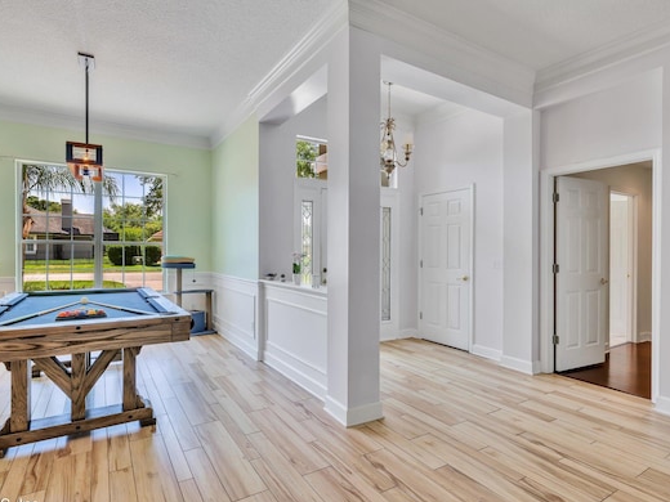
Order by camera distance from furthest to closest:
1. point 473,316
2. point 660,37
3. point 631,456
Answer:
point 473,316 > point 660,37 > point 631,456

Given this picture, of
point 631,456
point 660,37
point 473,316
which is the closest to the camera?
point 631,456

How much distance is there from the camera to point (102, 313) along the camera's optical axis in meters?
2.45

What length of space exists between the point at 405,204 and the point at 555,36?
2.58m

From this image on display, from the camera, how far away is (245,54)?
3445 millimetres

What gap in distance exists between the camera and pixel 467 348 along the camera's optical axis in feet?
15.7

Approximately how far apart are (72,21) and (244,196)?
2.35m

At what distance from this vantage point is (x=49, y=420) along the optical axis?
240 cm

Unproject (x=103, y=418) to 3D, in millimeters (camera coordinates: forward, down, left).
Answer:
(2474, 1159, 1596)

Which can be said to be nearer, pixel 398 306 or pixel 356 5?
pixel 356 5

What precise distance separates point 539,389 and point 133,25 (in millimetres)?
4698

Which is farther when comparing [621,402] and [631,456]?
[621,402]

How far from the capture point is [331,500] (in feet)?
6.21

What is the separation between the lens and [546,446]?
251cm

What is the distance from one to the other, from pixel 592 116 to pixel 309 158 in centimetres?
310

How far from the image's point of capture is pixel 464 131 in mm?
4887

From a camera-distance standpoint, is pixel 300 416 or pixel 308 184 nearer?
pixel 300 416

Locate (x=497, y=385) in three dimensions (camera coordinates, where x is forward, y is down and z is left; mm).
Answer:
(3625, 1270, -1522)

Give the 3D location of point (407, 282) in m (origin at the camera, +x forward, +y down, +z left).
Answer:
(5.50, 0.46, -1.04)

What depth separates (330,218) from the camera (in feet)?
9.66

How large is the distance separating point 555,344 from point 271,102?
12.9 ft

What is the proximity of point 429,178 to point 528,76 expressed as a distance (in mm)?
1694

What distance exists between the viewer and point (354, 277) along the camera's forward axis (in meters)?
2.77
